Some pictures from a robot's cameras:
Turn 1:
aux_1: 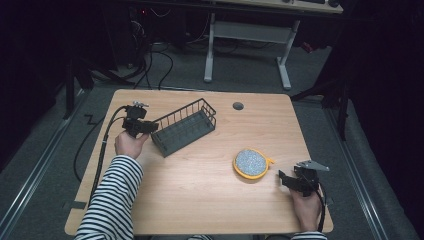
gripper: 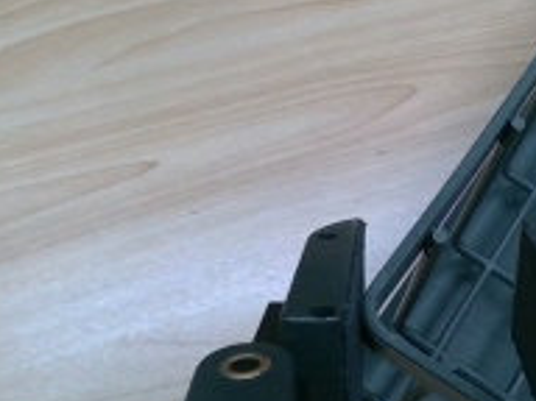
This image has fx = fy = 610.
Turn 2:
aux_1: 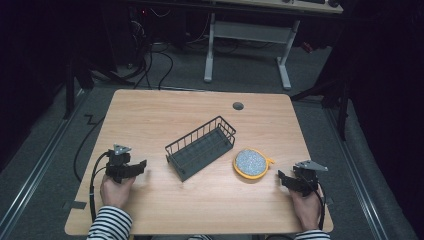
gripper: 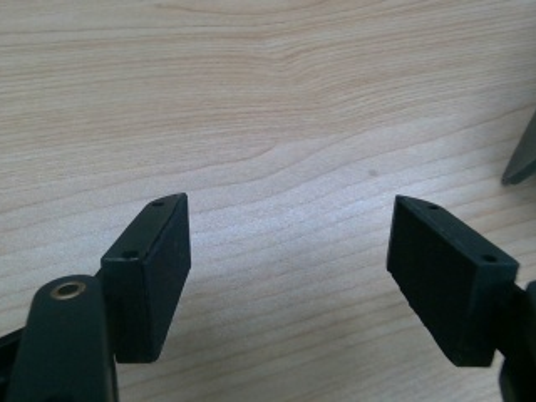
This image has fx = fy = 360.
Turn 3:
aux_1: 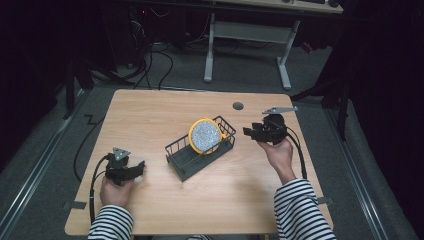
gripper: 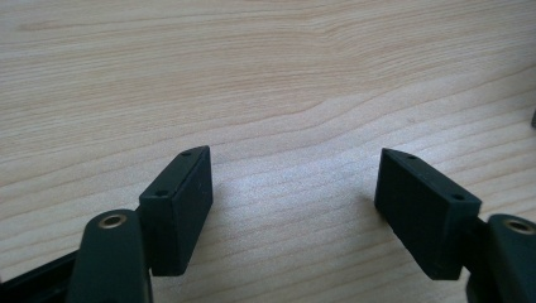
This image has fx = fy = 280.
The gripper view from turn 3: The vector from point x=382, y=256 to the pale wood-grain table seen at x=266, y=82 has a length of 3.7 in.
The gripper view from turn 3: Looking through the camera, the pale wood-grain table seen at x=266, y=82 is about 5.5 in away.
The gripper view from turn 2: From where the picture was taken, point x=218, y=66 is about 6.6 in away.
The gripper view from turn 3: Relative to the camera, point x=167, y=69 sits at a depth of 5.6 in.
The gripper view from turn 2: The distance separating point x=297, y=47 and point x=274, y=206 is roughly 3.4 in.
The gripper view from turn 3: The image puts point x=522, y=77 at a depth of 5.6 in.
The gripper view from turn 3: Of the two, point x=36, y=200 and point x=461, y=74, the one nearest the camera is point x=36, y=200.
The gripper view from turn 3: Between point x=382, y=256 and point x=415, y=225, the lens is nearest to point x=415, y=225.
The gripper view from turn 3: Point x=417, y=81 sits 5.5 in from the camera.
